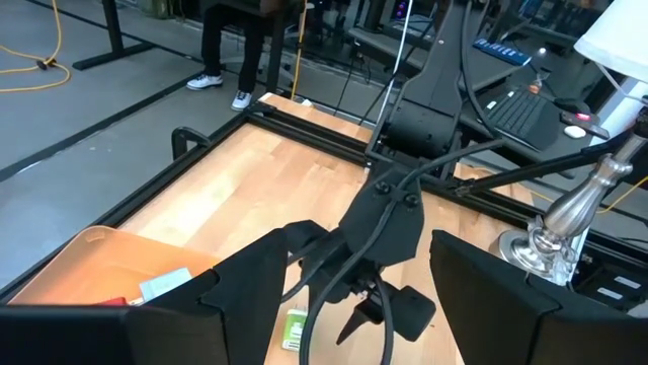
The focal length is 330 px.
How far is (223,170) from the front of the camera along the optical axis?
64.1 centimetres

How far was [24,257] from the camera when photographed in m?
1.31

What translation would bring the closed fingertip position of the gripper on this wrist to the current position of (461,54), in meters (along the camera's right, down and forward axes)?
(0.124, -0.150, 0.216)

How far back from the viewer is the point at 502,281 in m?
0.07

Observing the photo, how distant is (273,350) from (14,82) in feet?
9.21

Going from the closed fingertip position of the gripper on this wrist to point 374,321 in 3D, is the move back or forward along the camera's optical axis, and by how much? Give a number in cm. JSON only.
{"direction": "forward", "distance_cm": 22.7}

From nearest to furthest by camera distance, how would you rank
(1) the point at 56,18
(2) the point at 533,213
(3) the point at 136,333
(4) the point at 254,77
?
(3) the point at 136,333 → (2) the point at 533,213 → (4) the point at 254,77 → (1) the point at 56,18

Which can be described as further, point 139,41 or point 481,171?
point 139,41

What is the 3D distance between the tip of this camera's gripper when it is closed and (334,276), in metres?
0.19

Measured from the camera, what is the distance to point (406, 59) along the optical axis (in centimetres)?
101.0

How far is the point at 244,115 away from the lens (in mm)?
792

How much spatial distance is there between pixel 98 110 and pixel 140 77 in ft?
1.79

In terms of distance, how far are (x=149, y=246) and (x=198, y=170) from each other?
0.700ft

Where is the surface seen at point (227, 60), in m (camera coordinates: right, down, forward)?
(-0.934, -1.174, 3.054)

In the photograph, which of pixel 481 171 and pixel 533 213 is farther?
pixel 481 171

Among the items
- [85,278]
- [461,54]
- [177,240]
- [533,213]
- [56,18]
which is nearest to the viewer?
[461,54]

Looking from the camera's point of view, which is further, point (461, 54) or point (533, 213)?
point (533, 213)

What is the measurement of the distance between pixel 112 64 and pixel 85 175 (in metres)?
1.40

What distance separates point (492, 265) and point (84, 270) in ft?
1.66

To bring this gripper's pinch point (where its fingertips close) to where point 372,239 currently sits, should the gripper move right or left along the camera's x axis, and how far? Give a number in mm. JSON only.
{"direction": "right", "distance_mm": 25}

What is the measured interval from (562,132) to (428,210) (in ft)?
2.09

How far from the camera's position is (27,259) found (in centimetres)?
130.9

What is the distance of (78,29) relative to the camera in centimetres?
293.3

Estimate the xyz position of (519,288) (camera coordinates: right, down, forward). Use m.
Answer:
(0.039, 0.021, 0.067)

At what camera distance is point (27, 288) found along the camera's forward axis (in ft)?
1.22

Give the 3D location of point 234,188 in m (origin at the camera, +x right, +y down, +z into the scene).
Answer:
(-0.173, 0.004, 0.614)

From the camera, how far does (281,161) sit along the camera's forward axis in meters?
0.71
